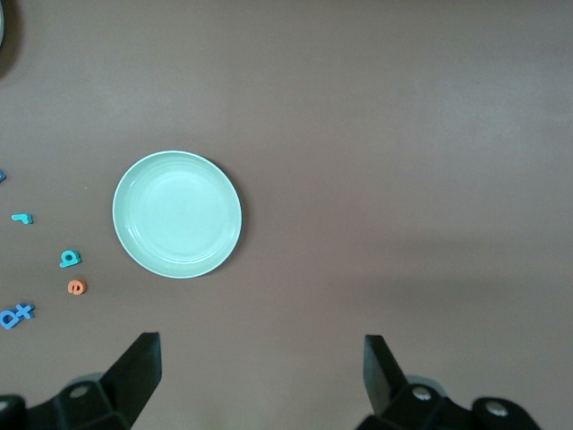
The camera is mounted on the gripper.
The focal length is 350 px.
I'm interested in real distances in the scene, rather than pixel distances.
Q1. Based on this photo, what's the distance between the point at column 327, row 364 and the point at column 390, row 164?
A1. Around 353 mm.

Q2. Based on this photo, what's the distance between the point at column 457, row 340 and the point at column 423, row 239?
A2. Around 190 mm.

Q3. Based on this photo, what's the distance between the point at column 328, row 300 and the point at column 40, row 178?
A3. Around 504 mm.

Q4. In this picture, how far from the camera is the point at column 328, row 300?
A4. The point at column 328, row 300 sits about 576 mm away.

